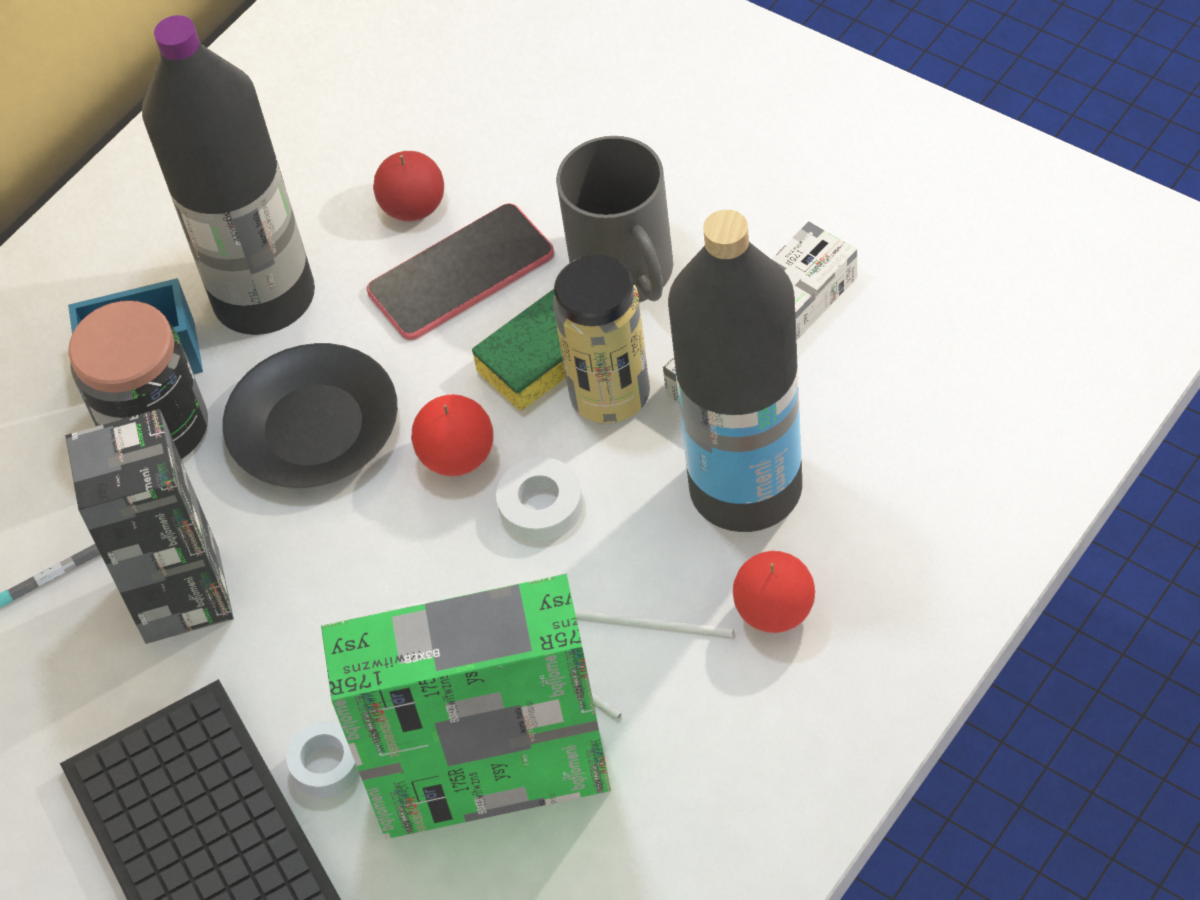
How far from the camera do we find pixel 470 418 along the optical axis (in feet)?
6.03

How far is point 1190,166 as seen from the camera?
2856 mm

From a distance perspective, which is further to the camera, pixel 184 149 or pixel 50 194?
pixel 50 194

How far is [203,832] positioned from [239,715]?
10.5 cm

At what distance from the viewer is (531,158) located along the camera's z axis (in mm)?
2055

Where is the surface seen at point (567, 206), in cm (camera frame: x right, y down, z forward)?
(-2.6, -19.2, 187.7)

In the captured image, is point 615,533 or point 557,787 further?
point 615,533

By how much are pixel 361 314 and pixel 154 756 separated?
0.43 m

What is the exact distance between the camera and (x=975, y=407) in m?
1.87

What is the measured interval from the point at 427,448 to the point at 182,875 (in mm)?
375

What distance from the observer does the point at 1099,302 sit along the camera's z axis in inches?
75.27

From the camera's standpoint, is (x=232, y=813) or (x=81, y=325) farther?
(x=81, y=325)

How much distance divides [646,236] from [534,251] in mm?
148

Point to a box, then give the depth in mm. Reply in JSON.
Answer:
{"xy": [149, 525], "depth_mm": 1695}

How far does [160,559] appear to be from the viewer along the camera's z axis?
173.1 cm

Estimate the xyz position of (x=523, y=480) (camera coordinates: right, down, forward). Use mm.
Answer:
(-59, 24, 1843)

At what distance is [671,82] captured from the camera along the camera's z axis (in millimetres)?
2090

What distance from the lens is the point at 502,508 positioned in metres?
1.83
